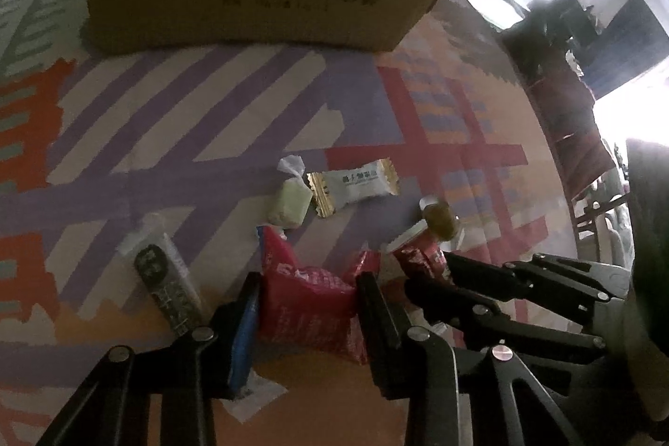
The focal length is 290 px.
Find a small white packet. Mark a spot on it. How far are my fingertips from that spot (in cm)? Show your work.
Where the fingertips would meet: at (308, 283), depth ~ 13.1 cm
Small white packet: at (288, 213), depth ~ 14.7 cm
Forward = object depth - fingertip depth = 14.7 - 13.1 = 1.6 cm
Right of the fingertips ~ -1.1 cm
Down from the fingertips ~ -3.2 cm
Total distance = sqrt(forward**2 + right**2 + down**2) = sqrt(1.6**2 + (-1.1)**2 + (-3.2)**2) = 3.7 cm
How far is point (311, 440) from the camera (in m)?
0.125
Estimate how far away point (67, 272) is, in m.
0.109
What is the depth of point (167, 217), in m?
0.136
